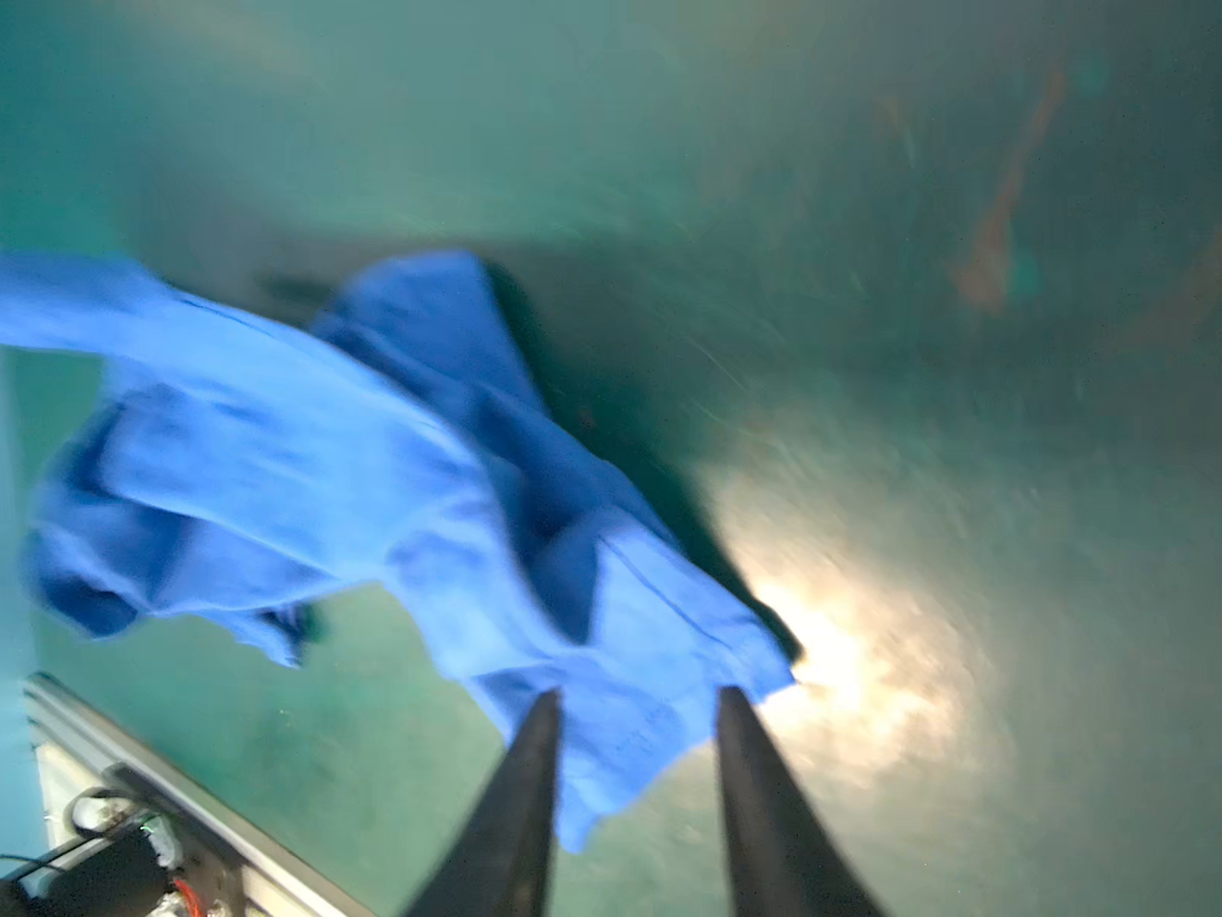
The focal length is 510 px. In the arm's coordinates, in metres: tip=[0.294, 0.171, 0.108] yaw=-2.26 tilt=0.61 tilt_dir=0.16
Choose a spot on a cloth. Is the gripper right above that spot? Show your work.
Cloth: at (279, 466)
Going straight down, the gripper lands at: (750, 569)
Gap right in the image ≈ -0.184 m
Gap up in the image ≈ 0.028 m
Image right, in the arm's axes = (cos(yaw), sin(yaw)) = (cos(-2.26), sin(-2.26)) = (-0.636, -0.772)
Image up, in the arm's axes = (-sin(yaw), cos(yaw)) = (0.772, -0.636)
Move = gap right × image right + gap up × image up = -0.184 × (-0.636, -0.772) + 0.028 × (0.772, -0.636) = (0.139, 0.124) m
Goal = tip + move = (0.294, 0.171) + (0.139, 0.124) = (0.433, 0.295) m
Length of the move = √(0.139² + 0.124²) = 0.186 m
Lined up (within 0.02 m)? 0.186 ≥ 0.02, so no
